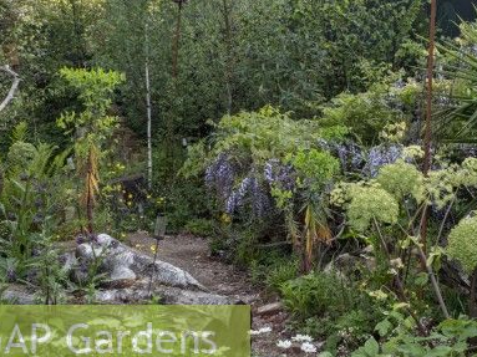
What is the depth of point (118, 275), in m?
5.46
